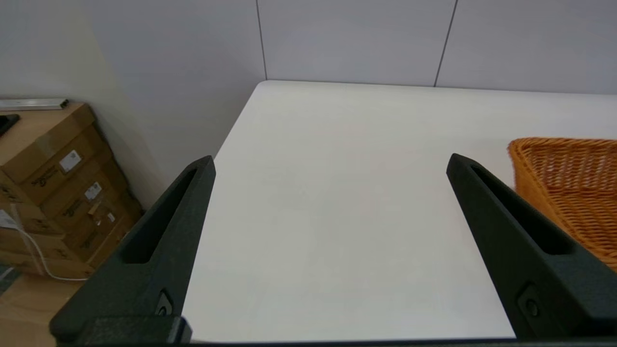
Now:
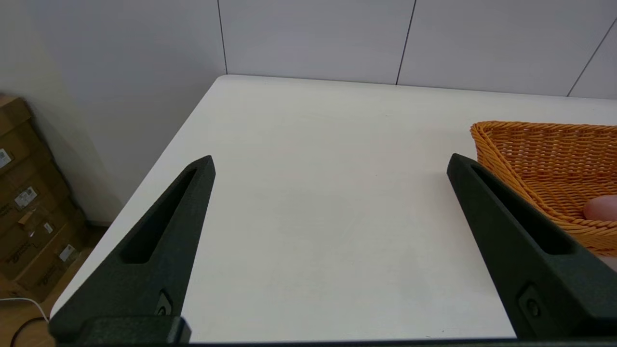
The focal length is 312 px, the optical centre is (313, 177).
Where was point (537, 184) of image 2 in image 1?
[579, 201]
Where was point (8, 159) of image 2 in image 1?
[79, 158]
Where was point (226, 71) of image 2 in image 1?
[266, 77]
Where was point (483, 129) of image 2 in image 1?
[521, 147]
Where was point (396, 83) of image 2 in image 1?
[434, 84]
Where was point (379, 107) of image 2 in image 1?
[416, 113]
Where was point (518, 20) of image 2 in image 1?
[572, 16]
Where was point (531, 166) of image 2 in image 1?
[574, 182]
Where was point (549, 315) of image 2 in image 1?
on the gripper
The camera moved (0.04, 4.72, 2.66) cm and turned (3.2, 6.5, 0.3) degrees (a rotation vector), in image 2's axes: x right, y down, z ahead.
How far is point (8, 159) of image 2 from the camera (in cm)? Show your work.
Same point in image 1: (79, 158)
Lens distortion: small
Without the rotation = (79, 158) rotated by (-3.2, -6.5, -0.3) degrees = (19, 176)
Parallax in y = 176 - 159 = 17 px
Pixels from centre = 176 - 177 = -1 px
Depth = (focal length × move down - pixels from centre × move ahead) / parallax = (312 × 4.72 - (-1) × 2.66) / 17 = (1472.64 - (-2.66)) / 17 = 1475.3 / 17 = 86.8 cm
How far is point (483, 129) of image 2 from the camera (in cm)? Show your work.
Same point in image 1: (521, 147)
Lens distortion: small
Without the rotation = (521, 147) rotated by (-3.2, -6.5, -0.3) degrees = (473, 165)
Parallax in y = 165 - 129 = 36 px
Pixels from centre = 165 - 177 = -12 px
Depth = (focal length × move down - pixels from centre × move ahead) / parallax = (312 × 4.72 - (-12) × 2.66) / 36 = (1472.64 - (-31.92)) / 36 = 1504.56 / 36 = 41.8 cm
